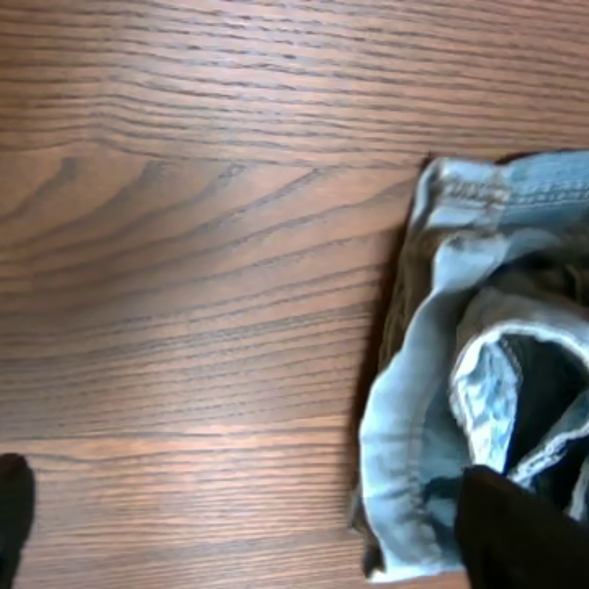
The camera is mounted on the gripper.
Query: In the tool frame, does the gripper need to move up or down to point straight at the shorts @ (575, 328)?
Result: down
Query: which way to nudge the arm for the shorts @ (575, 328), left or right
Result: right
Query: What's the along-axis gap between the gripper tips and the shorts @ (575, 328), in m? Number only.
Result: 0.112
